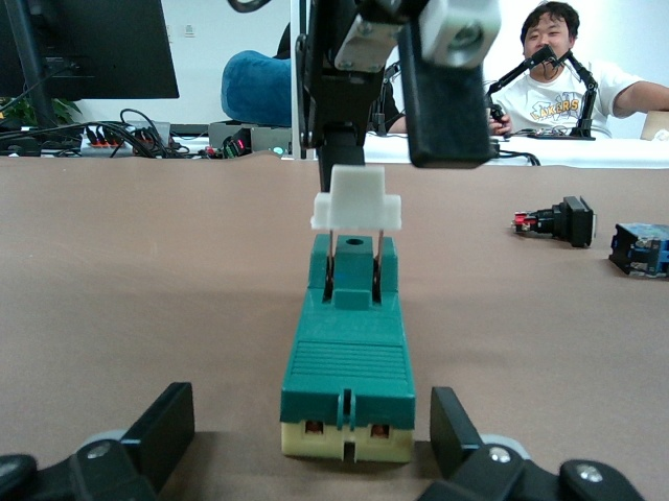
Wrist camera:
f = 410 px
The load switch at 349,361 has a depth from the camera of 0.141 metres.
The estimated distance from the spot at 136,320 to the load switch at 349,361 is 0.136 metres.
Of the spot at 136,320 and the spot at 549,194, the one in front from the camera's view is the spot at 136,320.
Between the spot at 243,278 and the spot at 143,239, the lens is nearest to the spot at 243,278.
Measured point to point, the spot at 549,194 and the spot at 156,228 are 0.470 metres apart.
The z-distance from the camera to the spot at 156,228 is 0.364 metres.
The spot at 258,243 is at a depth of 0.332 metres.
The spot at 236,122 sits 0.904 metres from the camera.
